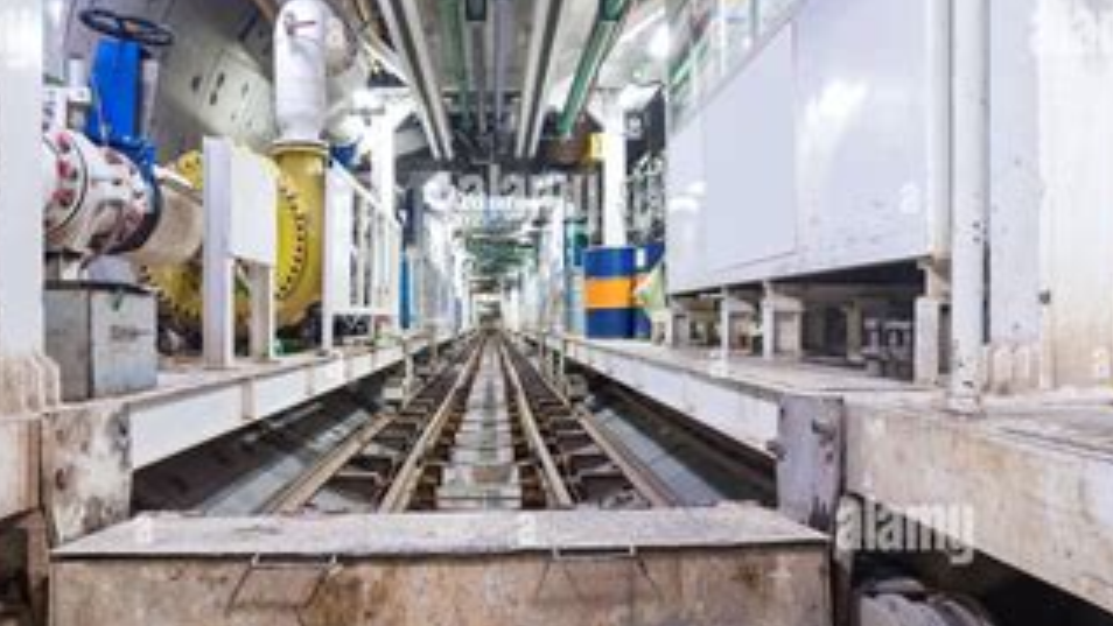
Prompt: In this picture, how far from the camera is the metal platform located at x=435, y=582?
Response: 1.96 m

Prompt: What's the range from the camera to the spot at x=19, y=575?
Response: 2.07 m

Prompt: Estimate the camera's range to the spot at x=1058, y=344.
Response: 2.35 m

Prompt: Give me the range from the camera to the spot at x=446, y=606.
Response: 1.96 m

